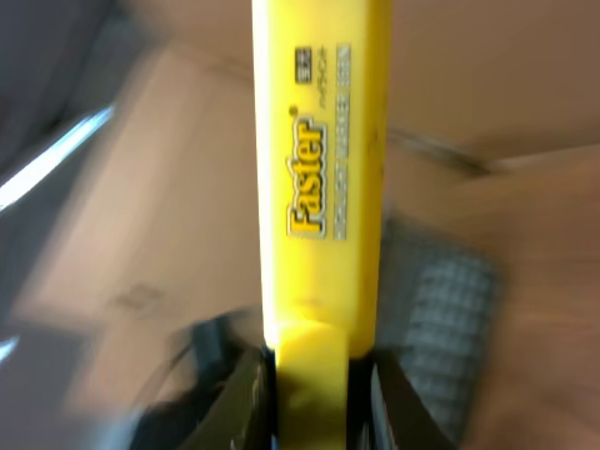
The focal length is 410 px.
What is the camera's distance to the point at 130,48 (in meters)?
2.853

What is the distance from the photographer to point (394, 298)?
631 millimetres

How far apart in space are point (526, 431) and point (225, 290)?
722 millimetres

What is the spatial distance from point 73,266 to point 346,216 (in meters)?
1.092

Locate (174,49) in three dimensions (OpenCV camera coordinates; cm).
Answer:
(-31.4, -44.2, 103.5)

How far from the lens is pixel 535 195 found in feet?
2.343

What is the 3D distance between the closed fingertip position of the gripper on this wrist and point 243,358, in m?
0.348

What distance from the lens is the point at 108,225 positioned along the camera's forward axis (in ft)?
3.342

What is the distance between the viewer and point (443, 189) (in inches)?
42.17

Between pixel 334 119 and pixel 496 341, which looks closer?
pixel 334 119

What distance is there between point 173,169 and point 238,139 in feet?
0.588

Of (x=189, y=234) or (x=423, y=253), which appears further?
(x=189, y=234)

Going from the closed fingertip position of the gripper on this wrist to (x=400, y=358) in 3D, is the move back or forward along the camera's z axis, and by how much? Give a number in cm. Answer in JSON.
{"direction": "forward", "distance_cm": 51.8}

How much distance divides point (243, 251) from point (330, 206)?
3.271ft

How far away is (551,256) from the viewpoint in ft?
2.026

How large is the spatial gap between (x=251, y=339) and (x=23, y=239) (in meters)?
3.242

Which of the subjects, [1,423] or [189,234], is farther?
[1,423]

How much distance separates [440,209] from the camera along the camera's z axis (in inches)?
42.02

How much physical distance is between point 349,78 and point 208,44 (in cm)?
100.0

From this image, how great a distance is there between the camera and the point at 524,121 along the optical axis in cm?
69.0

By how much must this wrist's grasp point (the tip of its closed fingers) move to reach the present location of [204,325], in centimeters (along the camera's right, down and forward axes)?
(-10.4, 6.9, 33.0)

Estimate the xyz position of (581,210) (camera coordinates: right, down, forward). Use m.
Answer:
(0.431, -0.022, 0.589)

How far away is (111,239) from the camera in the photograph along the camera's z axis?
101.8 cm

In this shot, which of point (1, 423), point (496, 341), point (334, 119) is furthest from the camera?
point (1, 423)

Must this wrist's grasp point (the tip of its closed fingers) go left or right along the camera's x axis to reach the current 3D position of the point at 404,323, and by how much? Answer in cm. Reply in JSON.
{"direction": "right", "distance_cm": 15.5}

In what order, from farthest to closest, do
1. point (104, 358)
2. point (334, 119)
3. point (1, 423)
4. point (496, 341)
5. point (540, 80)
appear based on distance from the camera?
point (1, 423), point (104, 358), point (496, 341), point (540, 80), point (334, 119)

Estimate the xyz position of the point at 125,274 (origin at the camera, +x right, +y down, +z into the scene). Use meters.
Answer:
(-0.424, 0.121, 1.018)
